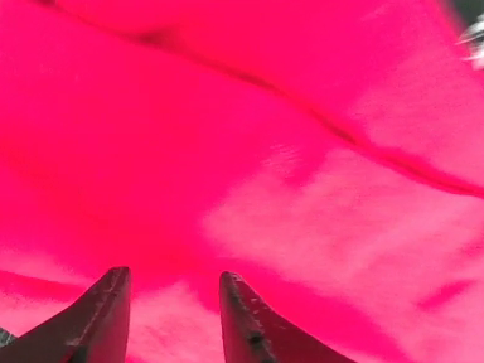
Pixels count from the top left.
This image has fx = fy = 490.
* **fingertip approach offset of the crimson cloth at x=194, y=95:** 1.7 in
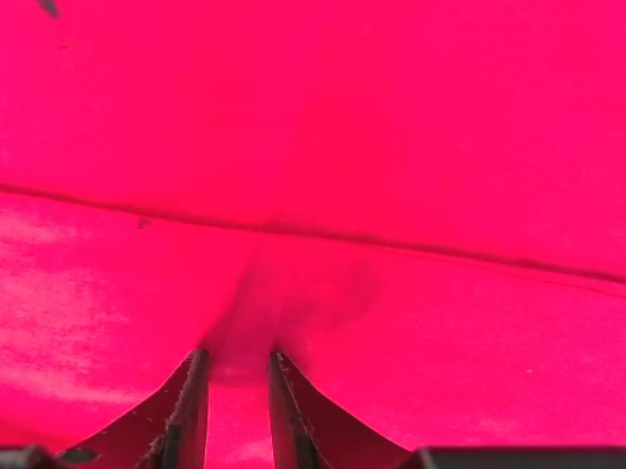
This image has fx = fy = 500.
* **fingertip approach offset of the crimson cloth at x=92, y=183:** 1.1 in
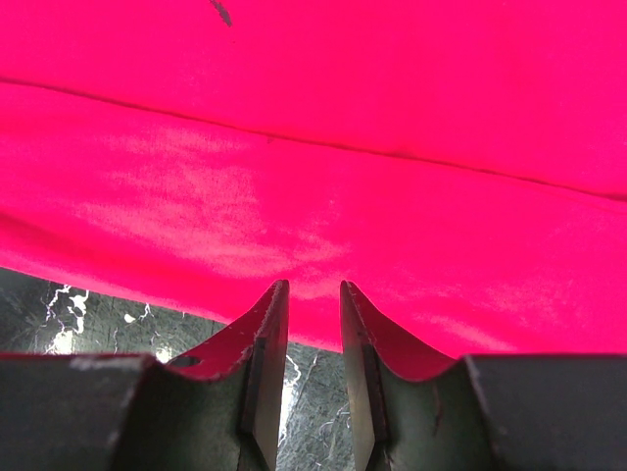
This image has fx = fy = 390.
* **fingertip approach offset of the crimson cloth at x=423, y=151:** 2.7 in
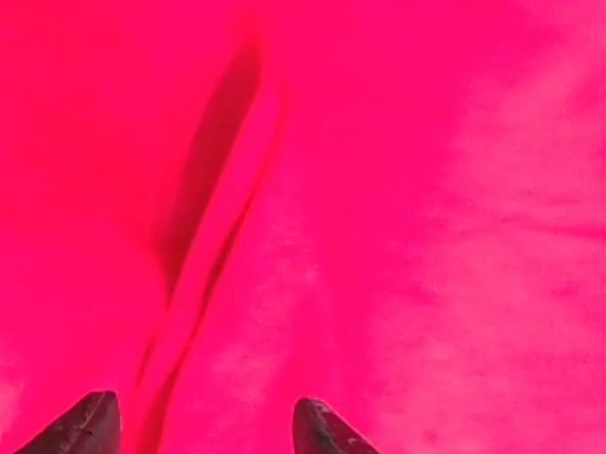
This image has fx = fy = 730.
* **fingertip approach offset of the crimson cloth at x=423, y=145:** 3.1 in
